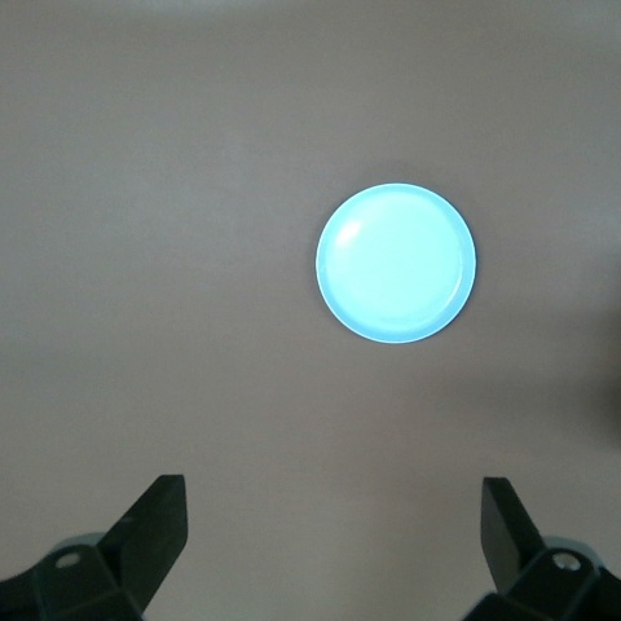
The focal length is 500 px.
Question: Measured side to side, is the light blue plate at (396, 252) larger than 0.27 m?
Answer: No

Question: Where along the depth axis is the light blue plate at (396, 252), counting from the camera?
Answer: Depth: 593 mm.

